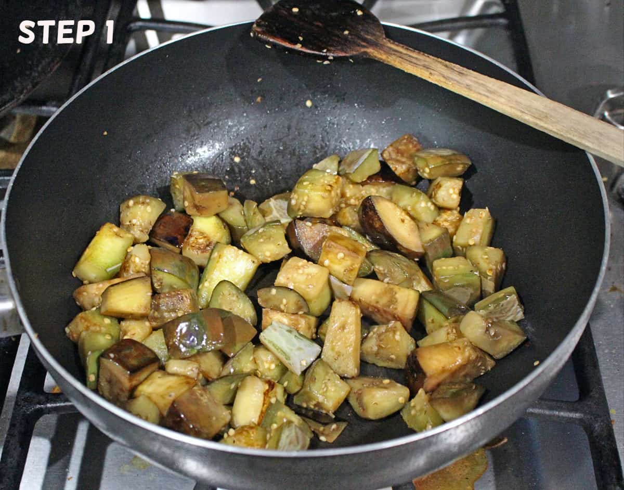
Prompt: How far is the pan interior from where the picture was taken?
1. 15.0 in
2. 30.3 in
3. 21.3 in
4. 43.0 in
Response: 3. 21.3 in

Prompt: What's the camera depth reading for the diced eggplant near 445,364?
1. 16.8 in
2. 1.7 in
3. 7.7 in
4. 3.6 in
Response: 1. 16.8 in

Prompt: The spot at pixel 247,250 and the browned eggplant cube near 197,414: which of them is farther from the lens?
1. the spot at pixel 247,250
2. the browned eggplant cube near 197,414
Response: 1. the spot at pixel 247,250

Prompt: How far away does the spot at pixel 563,310 sit from the point where this was shot?
1. 34.3 in
2. 16.9 in
Response: 2. 16.9 in

